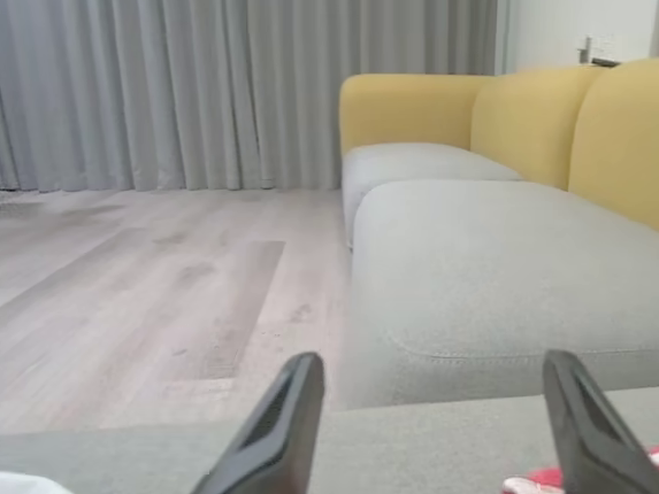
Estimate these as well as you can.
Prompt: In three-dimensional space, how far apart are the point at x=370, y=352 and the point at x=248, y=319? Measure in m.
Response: 0.98

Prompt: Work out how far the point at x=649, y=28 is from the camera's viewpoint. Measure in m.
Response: 1.66

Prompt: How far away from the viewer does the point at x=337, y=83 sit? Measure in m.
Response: 3.52

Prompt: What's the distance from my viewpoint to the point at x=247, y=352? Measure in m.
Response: 1.34

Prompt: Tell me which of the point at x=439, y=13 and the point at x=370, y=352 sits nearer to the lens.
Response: point at x=370, y=352

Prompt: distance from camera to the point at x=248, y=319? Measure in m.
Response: 1.54

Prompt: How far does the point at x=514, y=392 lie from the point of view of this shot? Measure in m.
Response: 0.51

